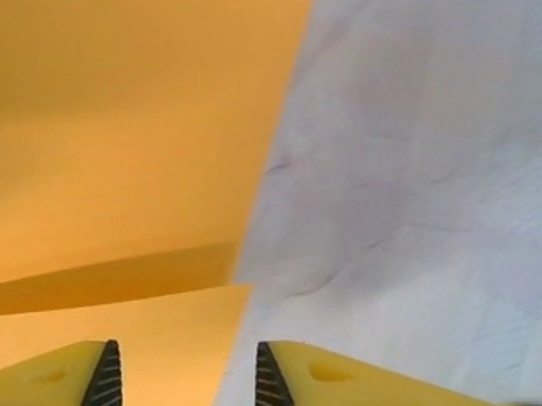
which nearer point (125, 61) vs point (279, 115) = Point (125, 61)
point (128, 158) depth (from camera) = 0.131 m
point (23, 344) distance from lens = 0.127 m
point (357, 24) depth from viewpoint = 0.177 m
Euclidean distance point (66, 357) to point (279, 115) = 0.097 m
deeper of point (142, 70) and point (66, 357) = Point (142, 70)
